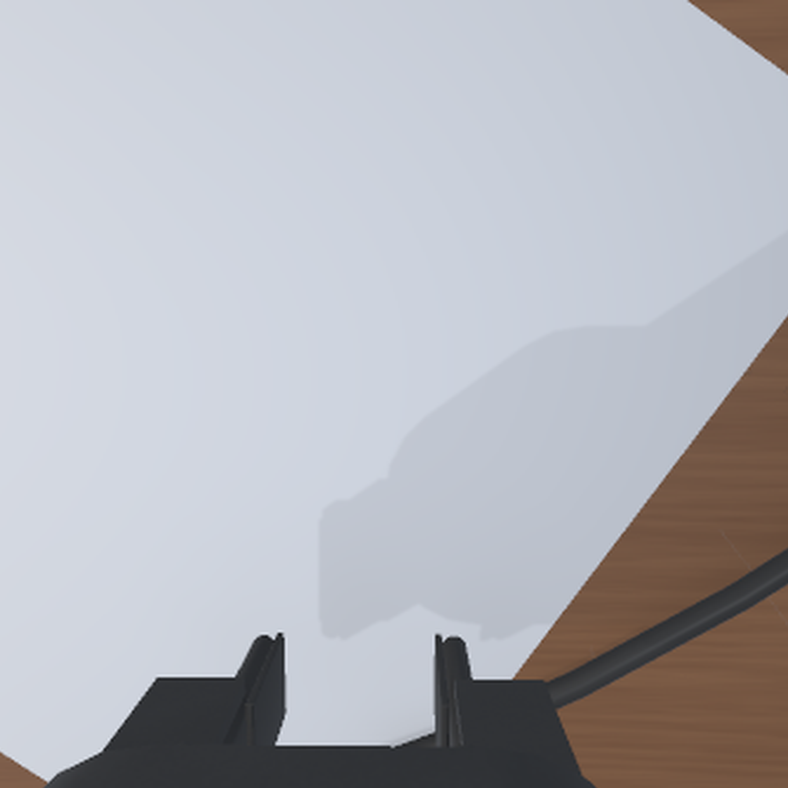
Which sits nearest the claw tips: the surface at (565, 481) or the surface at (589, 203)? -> the surface at (565, 481)
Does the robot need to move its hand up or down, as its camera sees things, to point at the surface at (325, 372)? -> up
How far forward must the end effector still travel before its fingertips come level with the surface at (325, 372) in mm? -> about 20 mm
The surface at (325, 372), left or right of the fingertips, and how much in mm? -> left 9 mm
